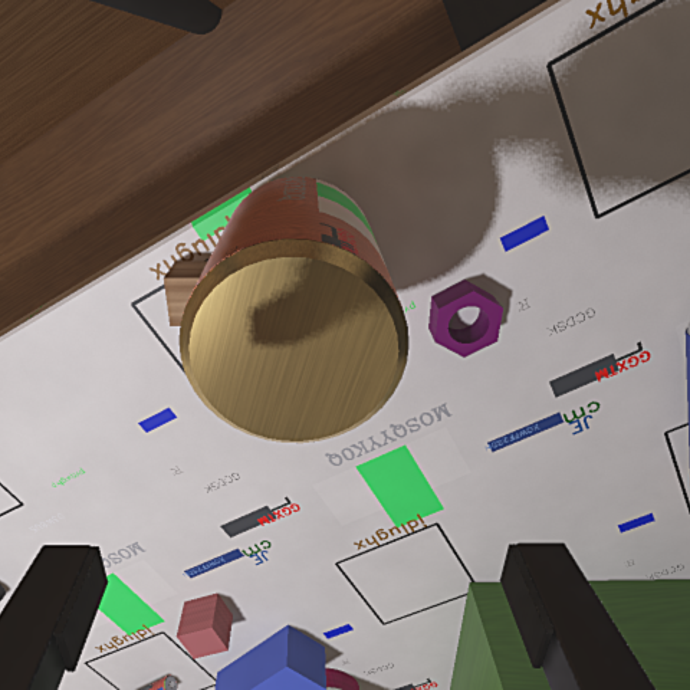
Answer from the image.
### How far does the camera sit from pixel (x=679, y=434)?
The camera is 32.0 centimetres from pixel (x=679, y=434).

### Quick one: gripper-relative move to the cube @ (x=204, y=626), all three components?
6.9 centimetres to the left, 24.9 centimetres down and 15.5 centimetres forward in the hand's frame.

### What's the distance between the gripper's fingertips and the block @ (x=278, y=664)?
The fingertips are 32.8 centimetres from the block @ (x=278, y=664).

